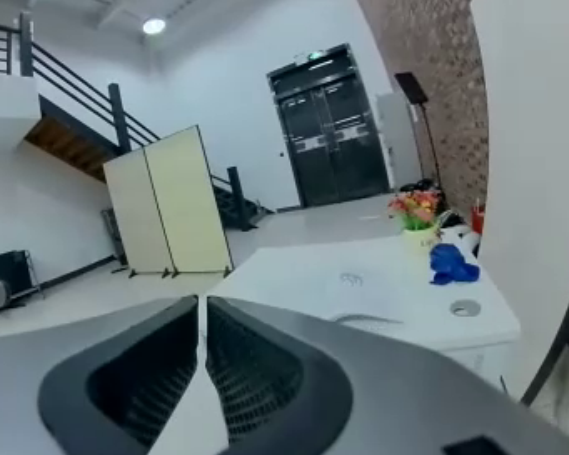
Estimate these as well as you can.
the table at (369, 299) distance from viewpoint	0.65 m
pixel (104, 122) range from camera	3.74 m
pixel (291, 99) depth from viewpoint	5.36 m
